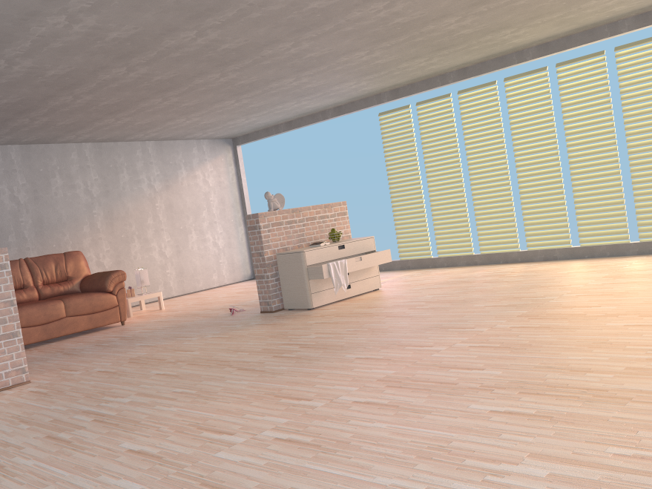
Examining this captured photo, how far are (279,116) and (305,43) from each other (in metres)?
3.87

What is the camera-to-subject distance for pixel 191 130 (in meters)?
9.81

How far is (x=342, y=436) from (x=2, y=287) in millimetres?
3327

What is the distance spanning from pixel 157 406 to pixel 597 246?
5490mm

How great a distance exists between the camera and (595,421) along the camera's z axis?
2.55 meters

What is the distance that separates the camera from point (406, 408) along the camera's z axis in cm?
304

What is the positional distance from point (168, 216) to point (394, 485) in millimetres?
8605

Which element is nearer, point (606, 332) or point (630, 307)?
point (606, 332)

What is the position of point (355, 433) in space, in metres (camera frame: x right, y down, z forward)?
(0.13, 0.80, 2.80)

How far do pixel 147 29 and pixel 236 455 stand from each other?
131 inches

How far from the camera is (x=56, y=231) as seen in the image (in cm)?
896

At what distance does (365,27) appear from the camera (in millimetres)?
5641

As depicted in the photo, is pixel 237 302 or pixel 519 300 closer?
pixel 519 300

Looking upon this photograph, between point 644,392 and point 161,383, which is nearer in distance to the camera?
point 644,392

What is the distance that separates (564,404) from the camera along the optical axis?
279 cm

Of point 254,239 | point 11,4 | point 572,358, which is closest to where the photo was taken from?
point 572,358

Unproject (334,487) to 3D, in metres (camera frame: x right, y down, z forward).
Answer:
(0.03, 0.84, 2.29)

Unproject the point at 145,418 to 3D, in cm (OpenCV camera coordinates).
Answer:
(-97, 94, 351)

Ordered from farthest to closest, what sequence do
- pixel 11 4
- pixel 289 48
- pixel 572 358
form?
1. pixel 289 48
2. pixel 11 4
3. pixel 572 358

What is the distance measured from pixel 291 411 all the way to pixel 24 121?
5582 mm

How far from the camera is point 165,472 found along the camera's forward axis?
267cm

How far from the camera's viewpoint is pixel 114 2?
13.6 ft

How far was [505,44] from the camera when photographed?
23.6 ft
